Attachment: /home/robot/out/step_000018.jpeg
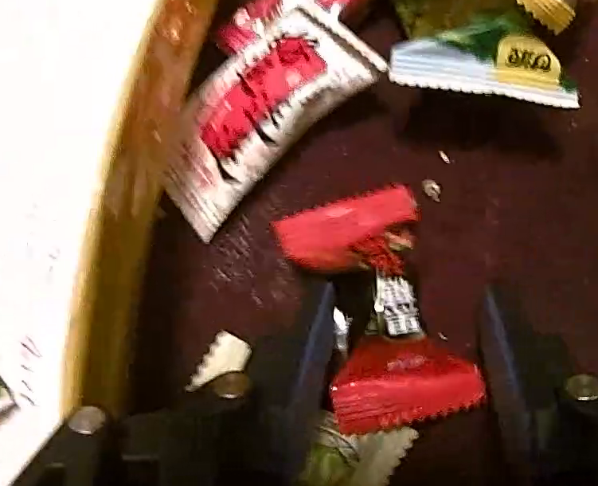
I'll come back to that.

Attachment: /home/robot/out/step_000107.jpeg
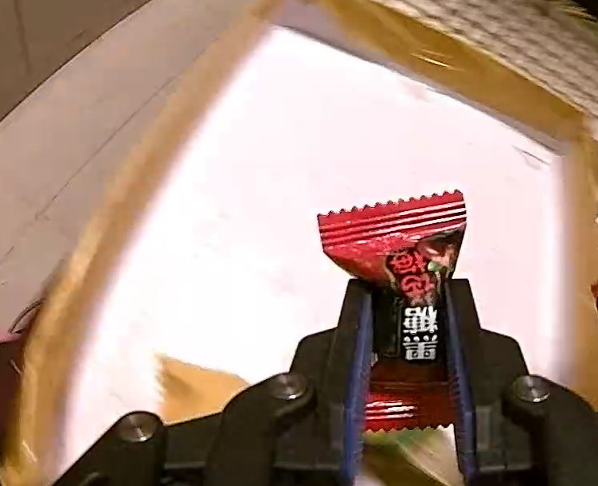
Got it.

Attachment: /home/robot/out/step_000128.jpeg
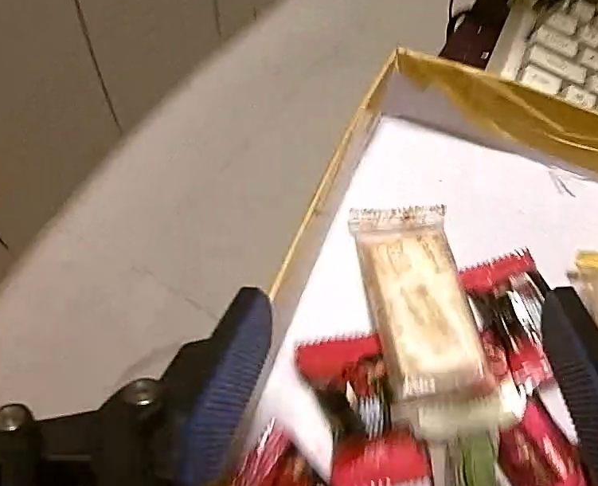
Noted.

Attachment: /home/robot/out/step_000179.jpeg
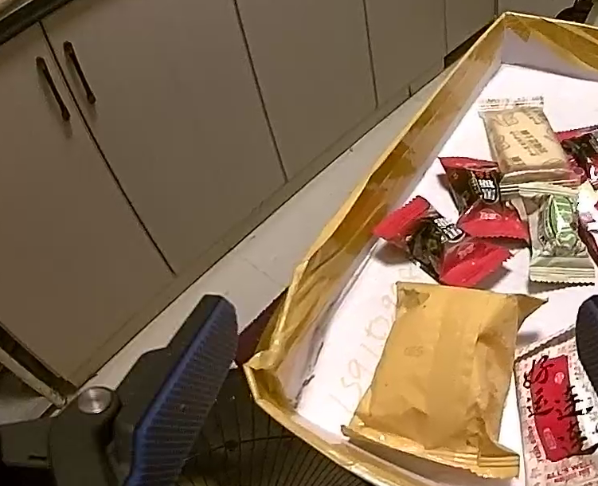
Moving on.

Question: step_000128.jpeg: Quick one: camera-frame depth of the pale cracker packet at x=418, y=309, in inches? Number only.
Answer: 7.3

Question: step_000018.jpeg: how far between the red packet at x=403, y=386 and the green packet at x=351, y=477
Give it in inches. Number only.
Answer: 1.1

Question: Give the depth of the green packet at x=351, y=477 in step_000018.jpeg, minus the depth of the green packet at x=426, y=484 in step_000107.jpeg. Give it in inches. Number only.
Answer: -2.3

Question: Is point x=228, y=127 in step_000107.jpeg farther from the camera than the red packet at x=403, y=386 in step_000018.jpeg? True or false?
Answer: True.

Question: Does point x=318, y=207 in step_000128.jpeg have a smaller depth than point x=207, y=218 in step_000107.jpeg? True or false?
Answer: True.

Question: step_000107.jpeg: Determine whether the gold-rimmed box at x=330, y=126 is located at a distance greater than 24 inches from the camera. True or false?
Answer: False.

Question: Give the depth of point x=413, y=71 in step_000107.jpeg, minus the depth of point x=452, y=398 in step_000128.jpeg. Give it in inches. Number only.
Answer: 5.3

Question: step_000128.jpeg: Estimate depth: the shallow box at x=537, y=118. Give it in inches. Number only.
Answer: 8.6

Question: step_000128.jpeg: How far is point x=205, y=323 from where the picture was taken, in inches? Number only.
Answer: 37.6

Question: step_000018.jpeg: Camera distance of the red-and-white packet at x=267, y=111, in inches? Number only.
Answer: 5.1

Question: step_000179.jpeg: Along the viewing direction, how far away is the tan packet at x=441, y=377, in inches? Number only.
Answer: 6.5

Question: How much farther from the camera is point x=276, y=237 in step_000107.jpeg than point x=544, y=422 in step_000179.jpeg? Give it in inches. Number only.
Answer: 3.1

